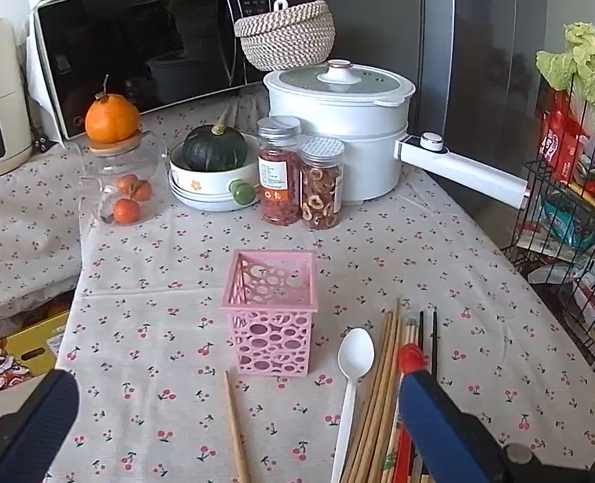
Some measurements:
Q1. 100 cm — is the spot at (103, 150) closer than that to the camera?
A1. yes

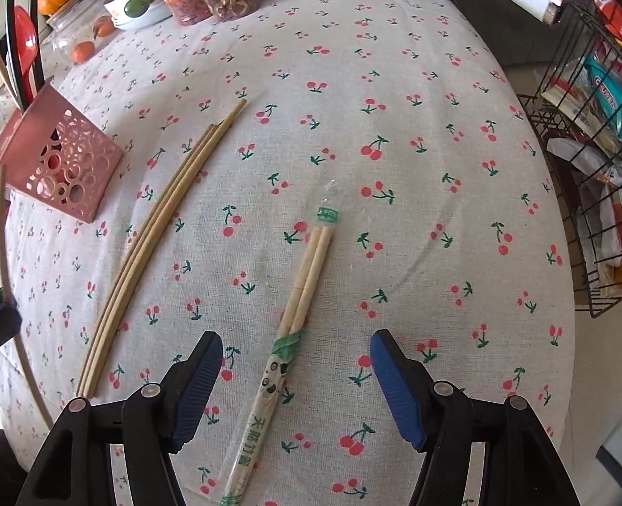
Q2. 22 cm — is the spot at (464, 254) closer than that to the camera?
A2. yes

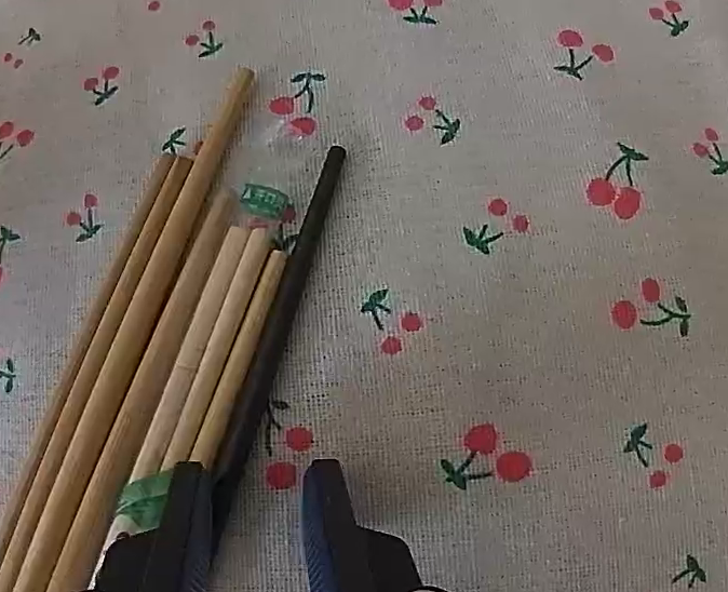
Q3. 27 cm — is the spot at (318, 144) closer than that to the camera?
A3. yes

